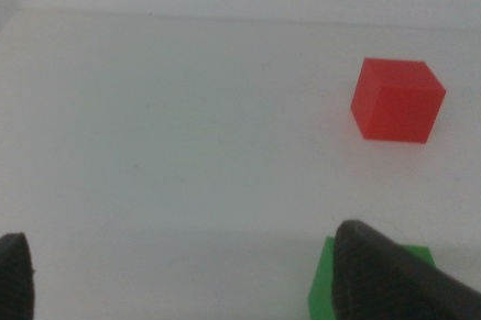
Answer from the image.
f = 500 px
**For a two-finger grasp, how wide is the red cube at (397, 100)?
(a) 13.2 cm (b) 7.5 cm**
(b)

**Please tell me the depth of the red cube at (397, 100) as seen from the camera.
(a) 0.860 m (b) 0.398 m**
(b)

